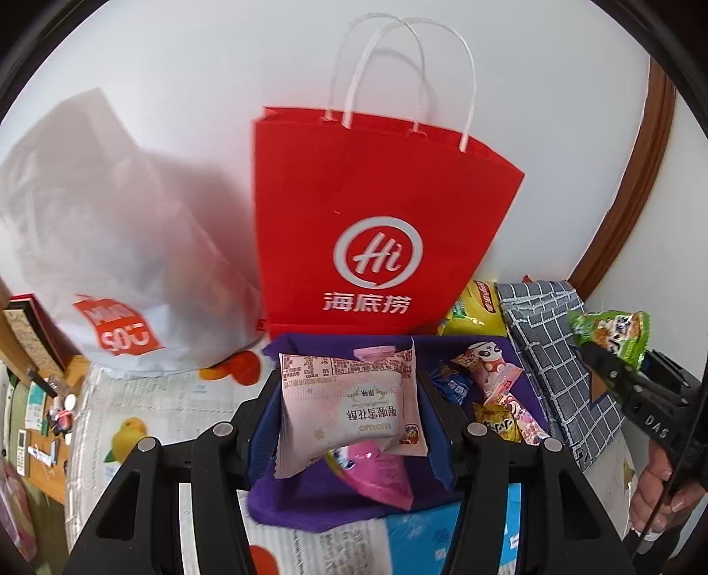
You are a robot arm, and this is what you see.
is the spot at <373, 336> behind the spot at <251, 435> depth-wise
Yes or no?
Yes
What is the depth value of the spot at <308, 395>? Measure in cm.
9.8
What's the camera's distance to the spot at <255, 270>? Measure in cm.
36.9
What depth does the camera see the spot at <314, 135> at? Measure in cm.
16.1
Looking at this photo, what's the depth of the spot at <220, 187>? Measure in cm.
27.3
